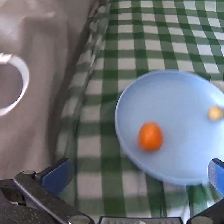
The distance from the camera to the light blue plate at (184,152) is 27.9 centimetres.
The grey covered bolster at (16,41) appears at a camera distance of 21.5 centimetres.
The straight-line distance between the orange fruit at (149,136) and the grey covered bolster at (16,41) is 20.5 centimetres.
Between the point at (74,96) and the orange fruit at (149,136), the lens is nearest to the orange fruit at (149,136).
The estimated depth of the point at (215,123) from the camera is 29.9 centimetres.
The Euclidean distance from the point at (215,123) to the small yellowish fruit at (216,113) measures 1.7 centimetres.
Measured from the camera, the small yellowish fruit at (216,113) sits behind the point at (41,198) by 21.9 centimetres.
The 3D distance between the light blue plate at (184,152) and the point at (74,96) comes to 18.2 centimetres.
